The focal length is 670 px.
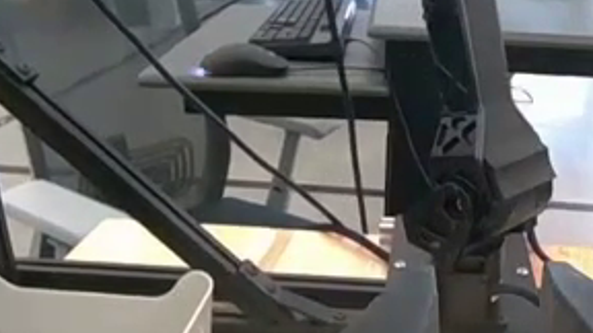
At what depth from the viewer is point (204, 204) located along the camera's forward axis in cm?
161.3

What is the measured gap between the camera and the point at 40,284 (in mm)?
572

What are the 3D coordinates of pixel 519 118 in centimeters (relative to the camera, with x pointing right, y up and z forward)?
(15.4, 3.4, 44.1)

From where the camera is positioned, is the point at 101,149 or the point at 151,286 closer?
the point at 101,149

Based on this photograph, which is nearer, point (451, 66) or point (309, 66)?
point (451, 66)

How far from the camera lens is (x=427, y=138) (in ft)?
3.18

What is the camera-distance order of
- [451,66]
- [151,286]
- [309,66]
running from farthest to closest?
[309,66], [151,286], [451,66]

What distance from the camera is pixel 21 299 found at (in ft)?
1.64

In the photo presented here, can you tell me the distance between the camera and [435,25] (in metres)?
0.44

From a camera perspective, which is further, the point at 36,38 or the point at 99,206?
the point at 36,38

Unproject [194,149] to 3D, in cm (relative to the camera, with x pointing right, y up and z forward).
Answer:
(-21.8, 3.9, 157.1)

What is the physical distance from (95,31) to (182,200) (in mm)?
401

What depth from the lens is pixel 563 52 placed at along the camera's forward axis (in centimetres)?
89.2

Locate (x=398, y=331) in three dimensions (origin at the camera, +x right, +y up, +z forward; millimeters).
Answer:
(12, -19, 77)

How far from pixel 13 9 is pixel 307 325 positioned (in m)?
1.00

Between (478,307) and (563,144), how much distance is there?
9.299 feet

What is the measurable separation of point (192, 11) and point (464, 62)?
1.23 metres

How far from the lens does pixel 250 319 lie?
509mm

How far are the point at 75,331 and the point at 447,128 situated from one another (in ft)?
0.96

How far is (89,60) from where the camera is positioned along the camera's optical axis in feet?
4.69

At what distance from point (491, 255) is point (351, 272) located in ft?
0.53

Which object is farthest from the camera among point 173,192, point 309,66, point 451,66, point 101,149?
point 173,192

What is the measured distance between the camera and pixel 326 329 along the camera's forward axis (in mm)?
499
